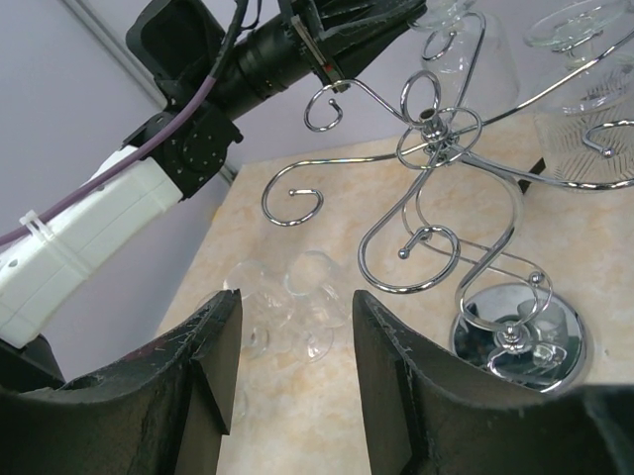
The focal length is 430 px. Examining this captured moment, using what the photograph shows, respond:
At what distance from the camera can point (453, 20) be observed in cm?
32.6

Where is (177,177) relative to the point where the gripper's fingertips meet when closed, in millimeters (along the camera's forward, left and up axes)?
(227, 115, 74)

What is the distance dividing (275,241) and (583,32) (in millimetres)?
622

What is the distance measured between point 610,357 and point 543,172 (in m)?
0.245

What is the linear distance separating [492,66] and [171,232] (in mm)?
785

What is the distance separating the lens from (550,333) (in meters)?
0.469

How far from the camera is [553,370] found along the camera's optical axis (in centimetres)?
44.9

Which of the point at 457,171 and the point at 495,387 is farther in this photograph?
the point at 457,171

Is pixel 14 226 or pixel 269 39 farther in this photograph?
pixel 14 226

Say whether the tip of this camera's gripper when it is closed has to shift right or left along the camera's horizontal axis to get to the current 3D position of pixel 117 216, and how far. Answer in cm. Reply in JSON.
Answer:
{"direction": "left", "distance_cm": 16.0}

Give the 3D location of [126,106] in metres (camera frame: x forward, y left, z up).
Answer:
(0.860, 0.389, 0.267)

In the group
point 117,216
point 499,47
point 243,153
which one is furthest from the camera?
point 243,153

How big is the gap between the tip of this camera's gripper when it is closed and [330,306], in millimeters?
511

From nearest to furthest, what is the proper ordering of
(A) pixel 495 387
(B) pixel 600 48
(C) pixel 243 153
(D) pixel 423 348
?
(A) pixel 495 387, (D) pixel 423 348, (B) pixel 600 48, (C) pixel 243 153

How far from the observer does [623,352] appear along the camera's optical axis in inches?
17.40

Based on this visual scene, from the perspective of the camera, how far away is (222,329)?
0.362 feet

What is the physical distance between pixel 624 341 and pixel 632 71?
0.309 meters

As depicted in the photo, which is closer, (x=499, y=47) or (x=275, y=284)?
(x=499, y=47)

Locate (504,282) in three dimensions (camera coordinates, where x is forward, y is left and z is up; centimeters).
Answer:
(55.0, -23.9, -5.8)

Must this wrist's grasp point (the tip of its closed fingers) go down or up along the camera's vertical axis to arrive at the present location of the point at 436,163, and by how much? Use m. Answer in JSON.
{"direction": "up", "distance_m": 0.072}

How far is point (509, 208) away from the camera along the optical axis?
611 millimetres

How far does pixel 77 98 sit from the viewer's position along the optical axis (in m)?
0.776

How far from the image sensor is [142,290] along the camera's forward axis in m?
0.879

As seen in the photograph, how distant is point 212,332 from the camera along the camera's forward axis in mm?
101

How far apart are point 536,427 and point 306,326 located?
630 millimetres

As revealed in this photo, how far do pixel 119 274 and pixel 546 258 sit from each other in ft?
2.433

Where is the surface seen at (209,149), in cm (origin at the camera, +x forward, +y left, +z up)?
(38.1, 9.6, 7.8)
